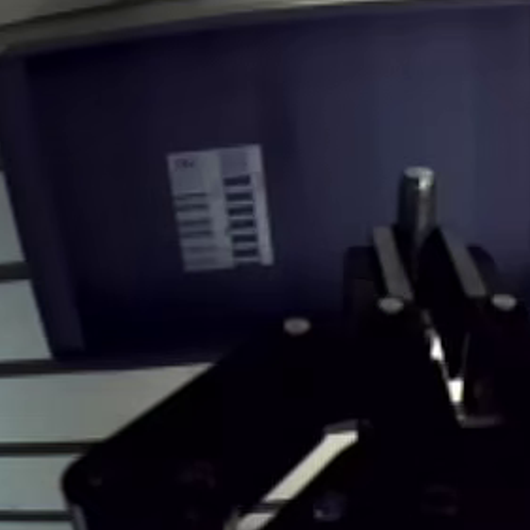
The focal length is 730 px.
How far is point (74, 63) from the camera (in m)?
0.26
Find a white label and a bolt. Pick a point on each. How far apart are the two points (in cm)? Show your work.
White label: at (223, 208), depth ≈ 28.1 cm
Bolt: at (415, 197), depth ≈ 17.0 cm
Gap in the image plane ≈ 5.5 cm
Depth gap = 28.1 - 17.0 = 11.1 cm
Straight-line distance = √(gap in the image plane² + depth gap²) = √(5.5² + 11.1²) = 12.4 cm
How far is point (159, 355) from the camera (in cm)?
28.7
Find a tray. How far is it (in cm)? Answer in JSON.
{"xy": [115, 183], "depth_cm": 27.6}
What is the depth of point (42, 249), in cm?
25.9
